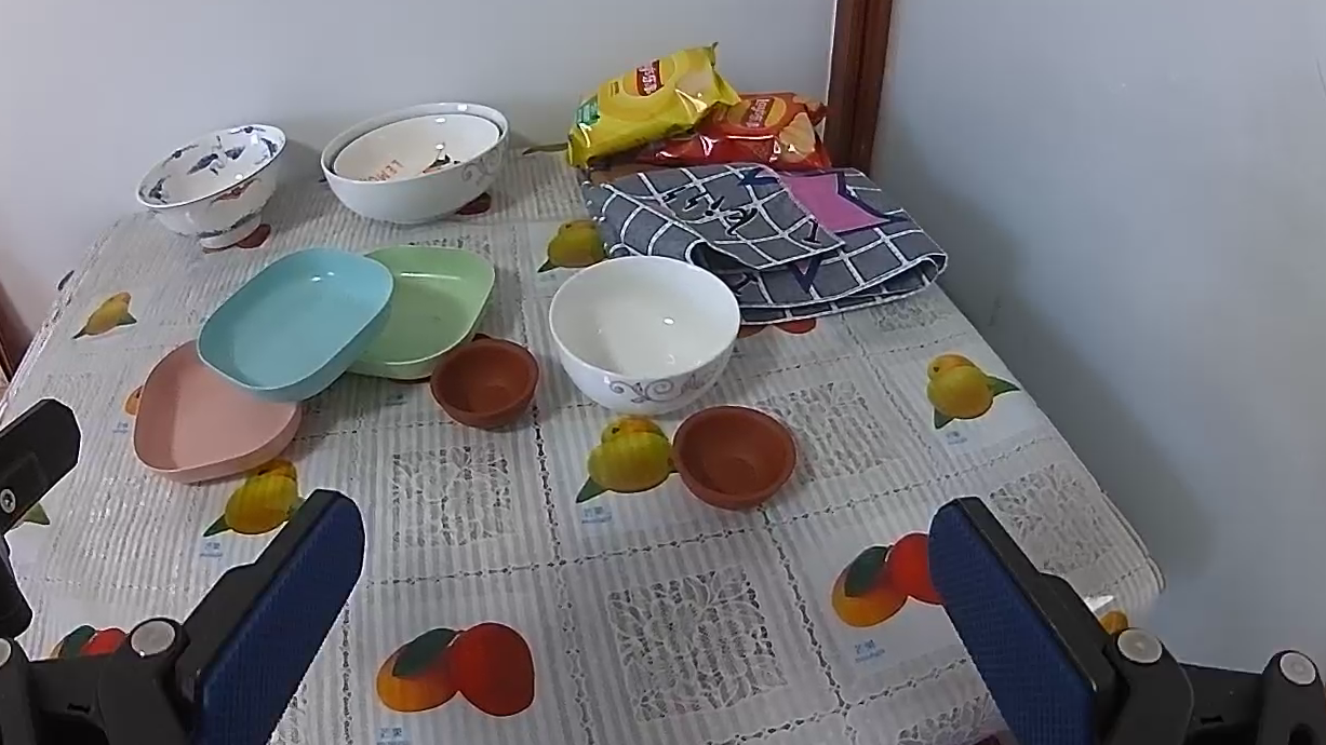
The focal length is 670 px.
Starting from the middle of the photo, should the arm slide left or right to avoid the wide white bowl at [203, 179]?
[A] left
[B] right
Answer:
B
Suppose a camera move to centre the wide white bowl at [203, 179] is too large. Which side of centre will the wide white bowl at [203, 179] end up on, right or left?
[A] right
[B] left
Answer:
A
